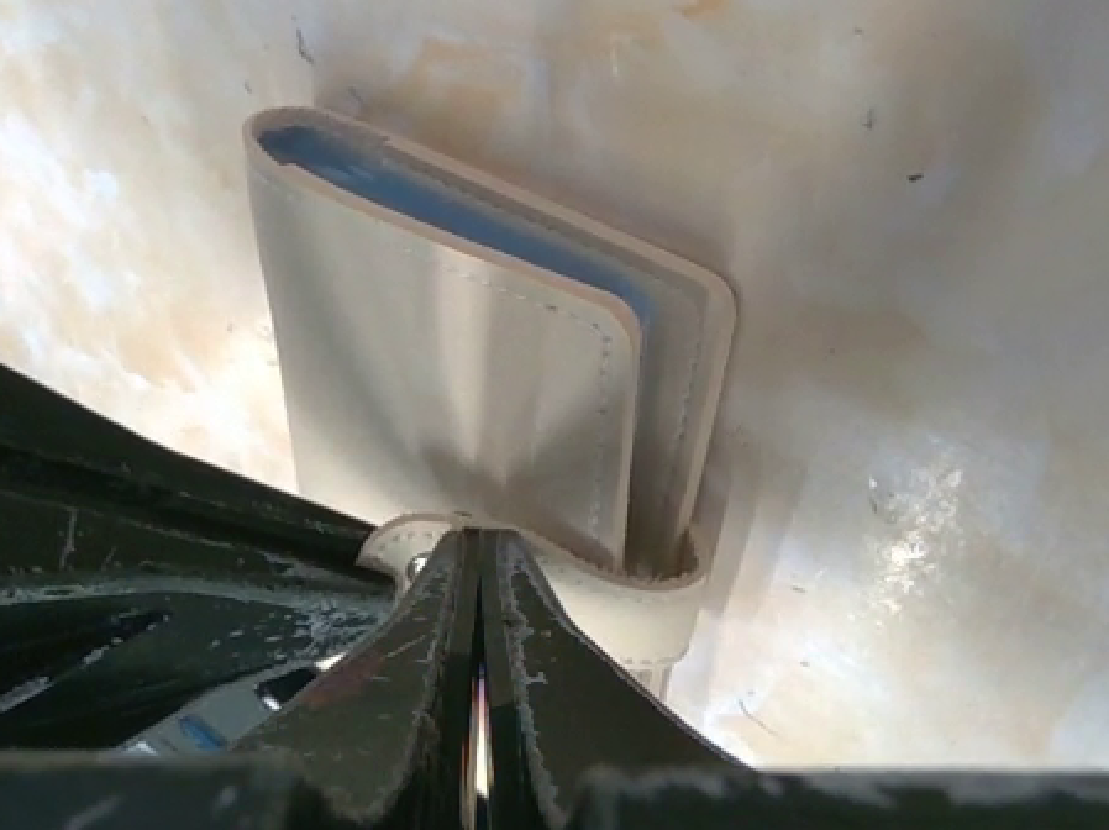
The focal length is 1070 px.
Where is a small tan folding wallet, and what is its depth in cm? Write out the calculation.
Position in the image: (500, 334)
Opposite edges: (391, 565), (543, 198)
Size in pixels = √((543 − 391)² + (565 − 198)²) = 397 px
Real size ≈ 5.5 cm
Distance = focal length × real size / size in pixels = 1070 × 5.5 / 397 = 14.8 cm
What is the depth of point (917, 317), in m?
0.117
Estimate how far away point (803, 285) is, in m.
0.125
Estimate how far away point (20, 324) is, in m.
0.296
